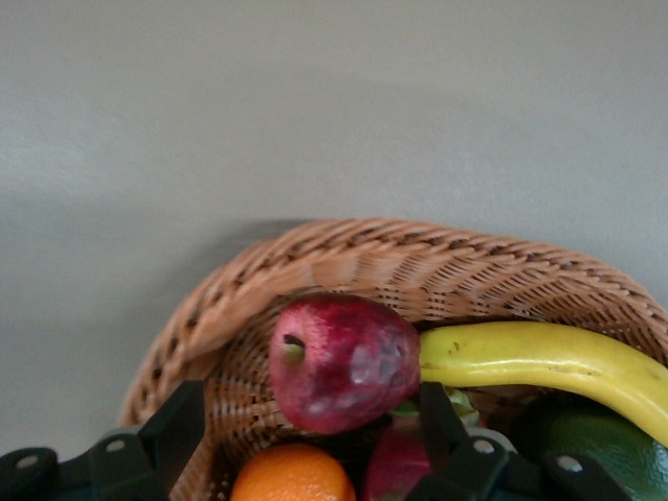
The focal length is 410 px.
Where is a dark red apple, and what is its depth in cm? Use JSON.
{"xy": [344, 364], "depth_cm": 18.0}
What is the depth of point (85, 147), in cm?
22.0
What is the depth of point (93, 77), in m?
0.218
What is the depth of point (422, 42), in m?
0.252
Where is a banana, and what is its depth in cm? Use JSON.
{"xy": [590, 364], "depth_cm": 22.5}
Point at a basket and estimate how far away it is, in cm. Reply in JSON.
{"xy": [442, 276], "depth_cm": 23.7}
